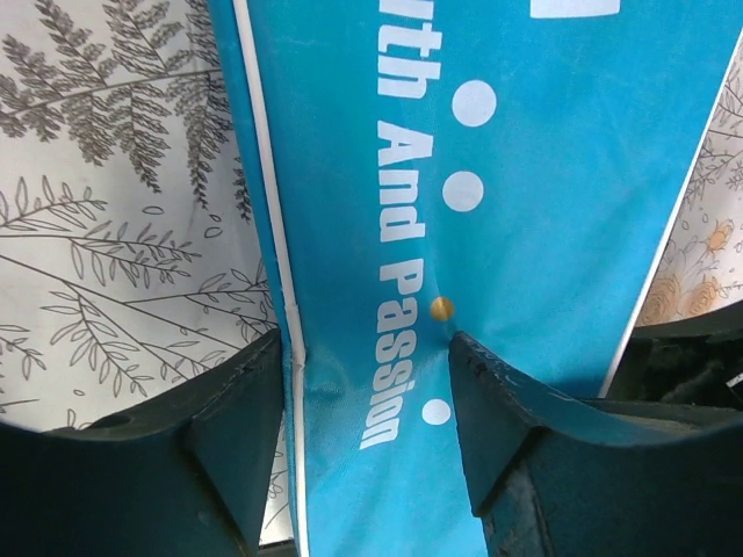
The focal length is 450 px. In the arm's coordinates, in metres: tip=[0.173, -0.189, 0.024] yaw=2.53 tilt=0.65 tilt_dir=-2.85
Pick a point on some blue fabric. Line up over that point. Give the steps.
Blue fabric: at (372, 349)
Going straight down, the gripper lands at: (367, 341)
Offset right in the picture ≈ -0.002 m
Offset up in the picture ≈ 0.001 m
Picture right, in the arm's axes = (cos(yaw), sin(yaw)) = (cos(2.53), sin(2.53)) = (-0.819, 0.574)
Picture up, in the arm's axes = (-sin(yaw), cos(yaw)) = (-0.574, -0.819)
Move = offset right × picture right + offset up × picture up = -0.002 × (-0.819, 0.574) + 0.001 × (-0.574, -0.819) = (0.001, -0.002) m
Goal = tip + move = (0.173, -0.189) + (0.001, -0.002) = (0.174, -0.191) m
Distance to move = √(0.001² + (-0.002)²) = 0.002 m
Lined up before the move (within 0.02 m)? 0.002 < 0.02, so yes
